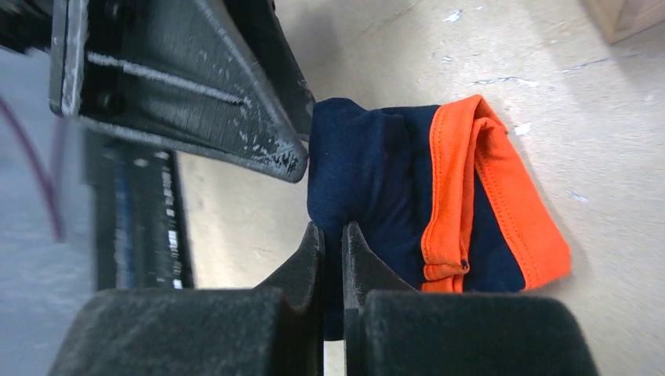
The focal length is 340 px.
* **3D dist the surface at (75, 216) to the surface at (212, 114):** 31.1 cm
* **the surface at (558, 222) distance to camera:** 14.0 cm
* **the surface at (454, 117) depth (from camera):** 14.2 cm
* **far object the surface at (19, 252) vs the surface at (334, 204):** the surface at (19, 252)
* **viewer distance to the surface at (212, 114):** 12.3 cm
